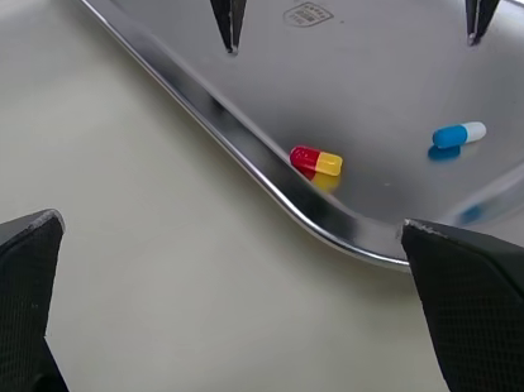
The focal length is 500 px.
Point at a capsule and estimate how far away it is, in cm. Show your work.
Pixel: (461, 134)
Edge pixels: (434, 139), (485, 130)
Size in pixels = √((485 - 434)² + (139 - 130)²) = 52 px
Actual size ≈ 2.0 cm
Distance from the camera = focal length × actual size / size in pixels = 500 × 2.0 / 52 = 19.2 cm
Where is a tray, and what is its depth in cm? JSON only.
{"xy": [353, 62], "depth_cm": 22.4}
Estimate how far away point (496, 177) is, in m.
0.17
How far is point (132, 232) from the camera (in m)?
0.18
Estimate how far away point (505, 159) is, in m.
0.18
